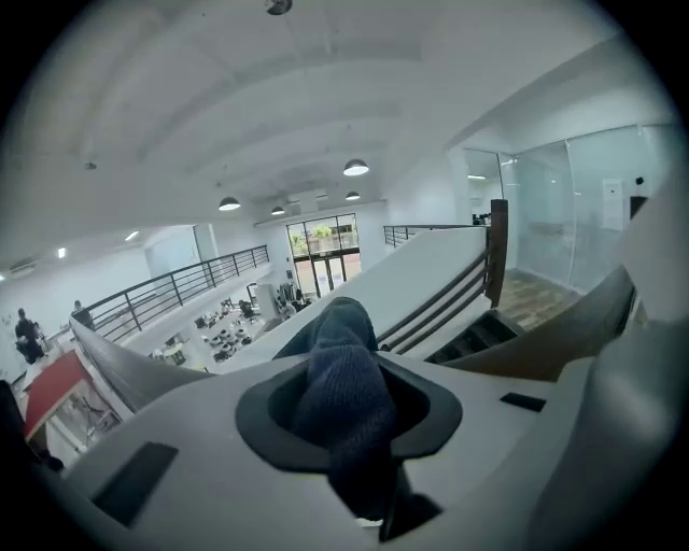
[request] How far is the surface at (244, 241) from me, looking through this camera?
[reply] Around 557.2 centimeters
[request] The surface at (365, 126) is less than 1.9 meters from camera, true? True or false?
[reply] False
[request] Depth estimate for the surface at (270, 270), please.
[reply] Around 648.4 centimeters
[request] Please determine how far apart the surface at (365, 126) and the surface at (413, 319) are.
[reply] Around 381.3 centimeters
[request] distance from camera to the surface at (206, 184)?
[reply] Around 323.9 centimeters
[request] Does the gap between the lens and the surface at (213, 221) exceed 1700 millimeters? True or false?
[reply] True
